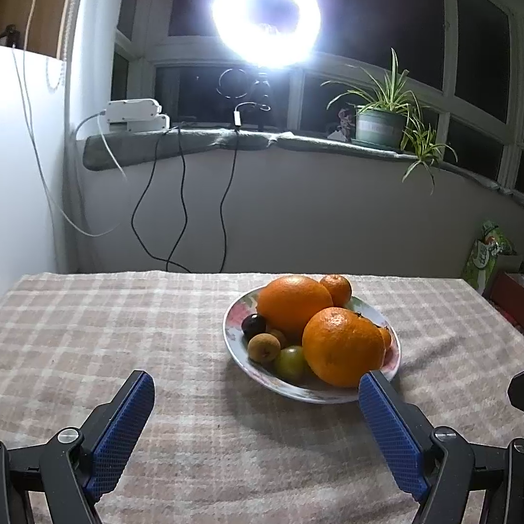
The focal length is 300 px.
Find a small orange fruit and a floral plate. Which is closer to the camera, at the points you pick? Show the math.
Small orange fruit: at (336, 284), depth: about 32.1 cm
Floral plate: at (315, 392), depth: about 23.8 cm
Compare the depths: 23.8 < 32.1
Closer: floral plate
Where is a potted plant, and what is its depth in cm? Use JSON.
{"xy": [418, 134], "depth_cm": 53.4}
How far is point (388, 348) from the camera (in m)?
0.272
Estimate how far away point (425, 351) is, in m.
0.312
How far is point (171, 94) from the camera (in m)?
1.146
